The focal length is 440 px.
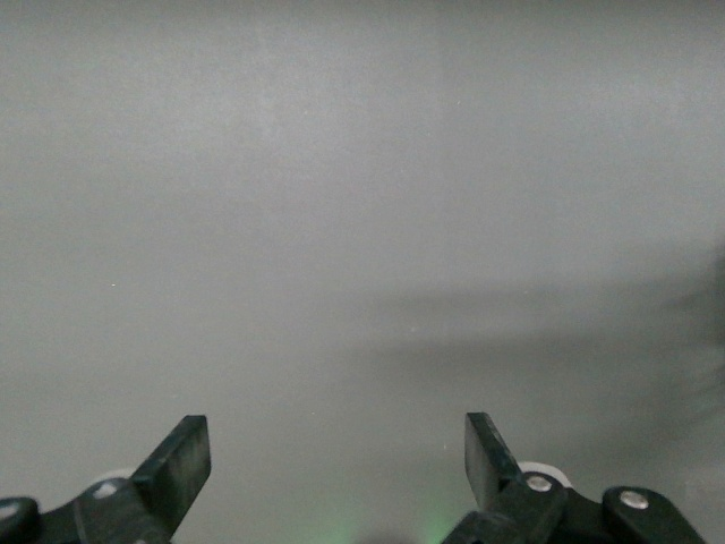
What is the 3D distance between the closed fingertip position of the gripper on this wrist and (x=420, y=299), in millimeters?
431

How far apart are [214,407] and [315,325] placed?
189mm

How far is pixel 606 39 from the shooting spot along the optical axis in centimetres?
52.0

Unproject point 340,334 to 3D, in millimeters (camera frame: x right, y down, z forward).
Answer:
(-35, 79, 596)

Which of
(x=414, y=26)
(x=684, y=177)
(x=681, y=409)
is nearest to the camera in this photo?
(x=414, y=26)

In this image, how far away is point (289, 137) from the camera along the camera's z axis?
543 millimetres

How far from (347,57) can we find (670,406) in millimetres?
647

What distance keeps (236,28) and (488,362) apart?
531mm

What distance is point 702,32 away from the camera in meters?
0.519

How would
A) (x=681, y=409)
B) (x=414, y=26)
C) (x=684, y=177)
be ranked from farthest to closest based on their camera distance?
(x=681, y=409) → (x=684, y=177) → (x=414, y=26)

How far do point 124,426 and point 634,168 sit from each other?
776 mm

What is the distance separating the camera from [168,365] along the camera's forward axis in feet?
1.985

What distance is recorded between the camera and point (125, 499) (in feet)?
0.333

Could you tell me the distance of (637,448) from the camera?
0.634m

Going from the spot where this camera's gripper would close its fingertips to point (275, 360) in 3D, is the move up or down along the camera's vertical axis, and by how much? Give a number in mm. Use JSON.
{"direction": "down", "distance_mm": 53}

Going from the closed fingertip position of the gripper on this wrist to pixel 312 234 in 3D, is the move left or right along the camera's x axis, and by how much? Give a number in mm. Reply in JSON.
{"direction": "left", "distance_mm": 59}

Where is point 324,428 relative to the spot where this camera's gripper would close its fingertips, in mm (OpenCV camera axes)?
(-49, 155, 461)

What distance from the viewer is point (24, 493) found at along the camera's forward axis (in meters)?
0.646

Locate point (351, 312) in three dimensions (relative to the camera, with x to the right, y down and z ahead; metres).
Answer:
(-0.019, 0.047, 0.589)

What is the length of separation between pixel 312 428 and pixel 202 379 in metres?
0.169

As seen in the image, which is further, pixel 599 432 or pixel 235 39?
pixel 599 432

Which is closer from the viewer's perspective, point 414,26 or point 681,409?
point 414,26

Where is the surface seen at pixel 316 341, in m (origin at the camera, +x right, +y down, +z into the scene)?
(-0.067, 0.088, 0.598)

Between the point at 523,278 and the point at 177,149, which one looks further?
the point at 523,278

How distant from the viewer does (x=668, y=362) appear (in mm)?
607

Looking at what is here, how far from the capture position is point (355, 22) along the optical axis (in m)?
0.515

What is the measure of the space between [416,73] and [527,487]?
517 mm
